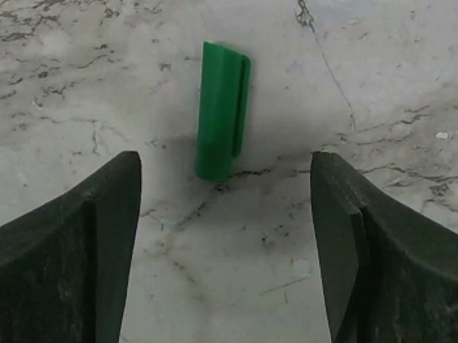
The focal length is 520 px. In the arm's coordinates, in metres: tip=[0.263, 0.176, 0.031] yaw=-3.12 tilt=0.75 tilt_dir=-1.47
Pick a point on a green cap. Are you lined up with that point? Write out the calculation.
Green cap: pixel (225, 70)
Going straight down, the gripper lands at: (229, 154)
Gap right in the image ≈ 0.000 m
Gap up in the image ≈ 0.027 m
Image right, in the arm's axes = (cos(yaw), sin(yaw)) = (cos(-3.12), sin(-3.12)) = (-1.000, -0.022)
Image up, in the arm's axes = (-sin(yaw), cos(yaw)) = (0.022, -1.000)
Move = gap right × image right + gap up × image up = 0.000 × (-1.000, -0.022) + 0.027 × (0.022, -1.000) = (0.001, -0.027) m
Target = tip + move = (0.263, 0.176) + (0.001, -0.027) = (0.264, 0.149) m
Length of the move = √(0.001² + (-0.027)²) = 0.027 m
Lined up (within 0.02 m)? 0.027 ≥ 0.02, so no
